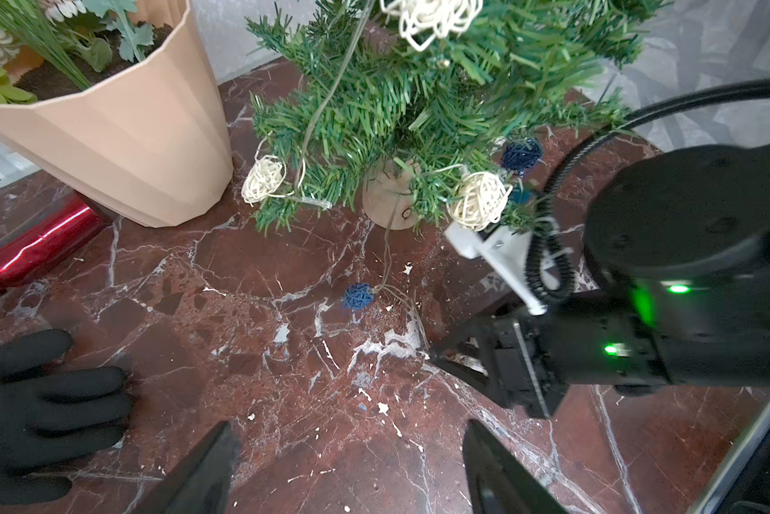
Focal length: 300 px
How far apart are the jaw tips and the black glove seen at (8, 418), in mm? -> 345 mm.
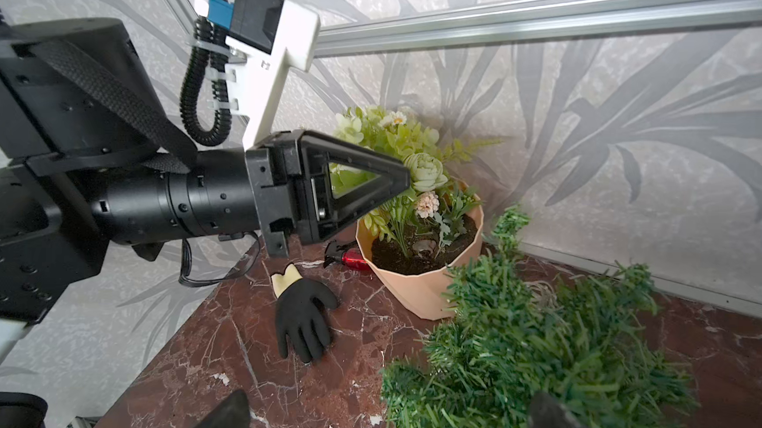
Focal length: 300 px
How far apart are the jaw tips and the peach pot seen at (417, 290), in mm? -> 342 mm.
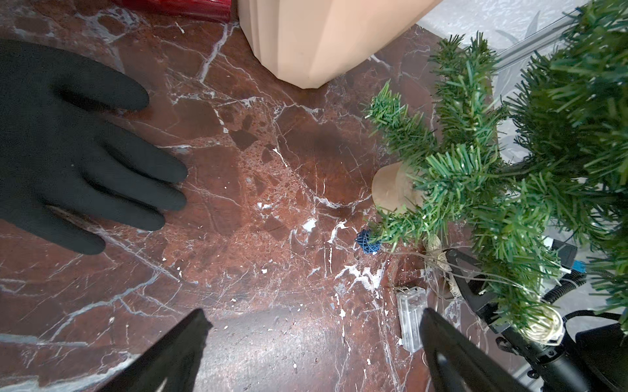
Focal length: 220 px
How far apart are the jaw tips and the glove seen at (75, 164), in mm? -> 212 mm.
